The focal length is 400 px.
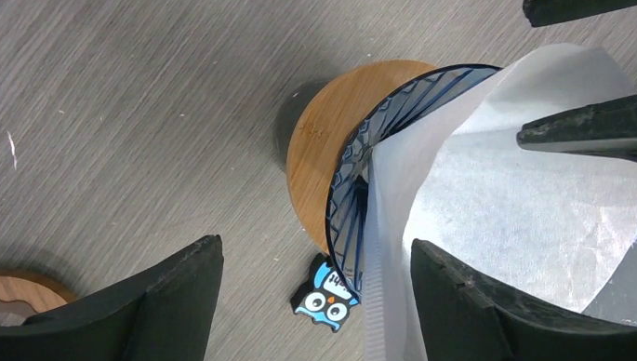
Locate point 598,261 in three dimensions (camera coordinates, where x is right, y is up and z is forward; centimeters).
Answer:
(9.3, -2.7, 13.1)

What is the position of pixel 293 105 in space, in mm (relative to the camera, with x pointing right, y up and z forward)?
(-19, 57, 311)

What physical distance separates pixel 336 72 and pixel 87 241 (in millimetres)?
227

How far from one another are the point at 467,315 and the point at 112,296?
3.12 inches

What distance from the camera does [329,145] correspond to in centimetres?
17.6

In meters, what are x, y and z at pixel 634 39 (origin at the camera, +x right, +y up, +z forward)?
(0.293, 0.130, 0.370)

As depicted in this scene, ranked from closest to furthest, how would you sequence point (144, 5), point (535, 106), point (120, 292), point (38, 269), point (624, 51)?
point (120, 292)
point (535, 106)
point (144, 5)
point (38, 269)
point (624, 51)

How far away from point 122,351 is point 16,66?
10.57 inches

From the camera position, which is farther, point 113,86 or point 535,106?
point 113,86

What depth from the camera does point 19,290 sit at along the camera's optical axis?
10.65 inches

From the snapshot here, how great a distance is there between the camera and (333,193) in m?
0.128

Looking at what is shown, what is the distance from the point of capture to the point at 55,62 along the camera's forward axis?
0.267 metres

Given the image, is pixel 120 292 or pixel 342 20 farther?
pixel 342 20

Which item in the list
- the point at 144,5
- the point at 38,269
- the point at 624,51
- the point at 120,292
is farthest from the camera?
the point at 624,51

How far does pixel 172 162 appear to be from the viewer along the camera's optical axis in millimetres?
300

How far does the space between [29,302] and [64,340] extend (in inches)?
10.96

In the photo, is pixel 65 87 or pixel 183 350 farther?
pixel 65 87

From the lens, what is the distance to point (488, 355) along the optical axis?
78 mm

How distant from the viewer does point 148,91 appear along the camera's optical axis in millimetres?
285

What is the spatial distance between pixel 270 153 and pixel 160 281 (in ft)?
0.736

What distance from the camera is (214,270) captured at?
13.7cm

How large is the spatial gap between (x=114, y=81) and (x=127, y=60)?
1.7 centimetres

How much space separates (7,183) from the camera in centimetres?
27.7
